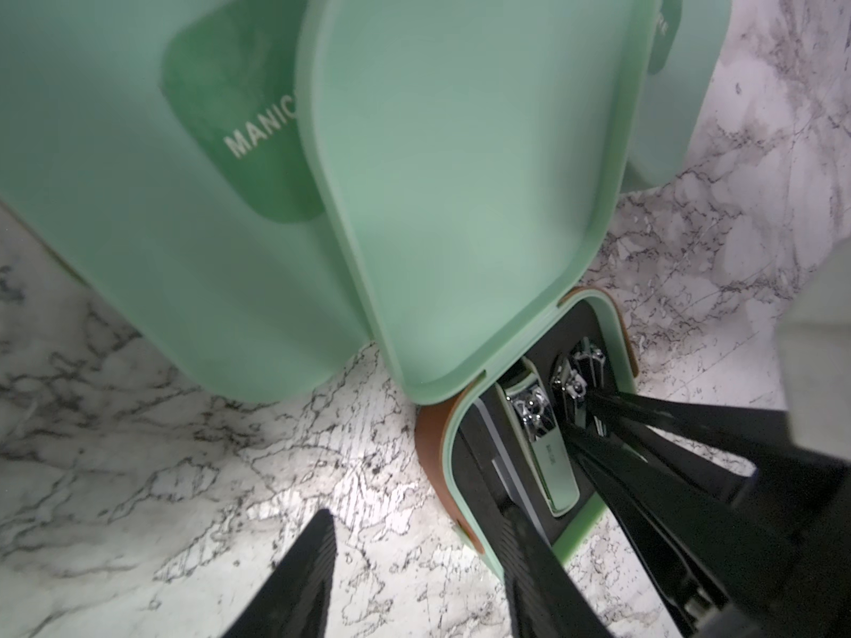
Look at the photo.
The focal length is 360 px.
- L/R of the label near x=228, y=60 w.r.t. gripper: Left
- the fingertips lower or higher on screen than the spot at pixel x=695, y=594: Higher
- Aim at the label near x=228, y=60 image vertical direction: Up
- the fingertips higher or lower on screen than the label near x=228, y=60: Lower
